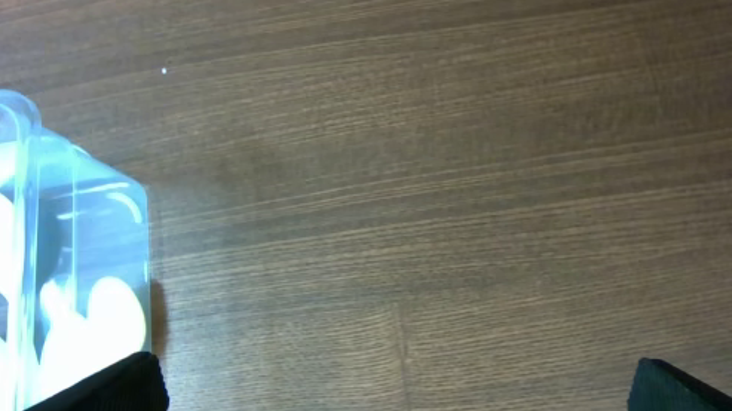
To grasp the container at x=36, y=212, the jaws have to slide left.
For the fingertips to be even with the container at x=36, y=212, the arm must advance 7.5 inches.
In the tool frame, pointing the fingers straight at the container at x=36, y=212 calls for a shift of 8.8 inches to the left and 2.2 inches down.
